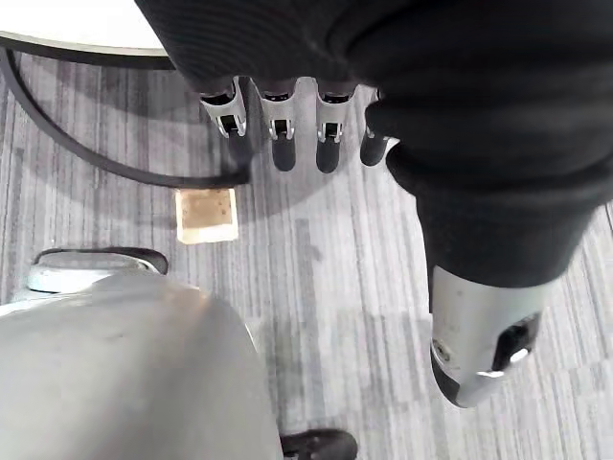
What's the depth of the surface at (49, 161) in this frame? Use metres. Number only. 0.523
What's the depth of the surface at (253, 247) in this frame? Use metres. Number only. 0.574
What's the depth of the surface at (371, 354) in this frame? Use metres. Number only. 0.597
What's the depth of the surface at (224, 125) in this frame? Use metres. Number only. 0.151
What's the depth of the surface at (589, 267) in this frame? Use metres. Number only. 0.705
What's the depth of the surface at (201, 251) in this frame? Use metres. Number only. 0.554
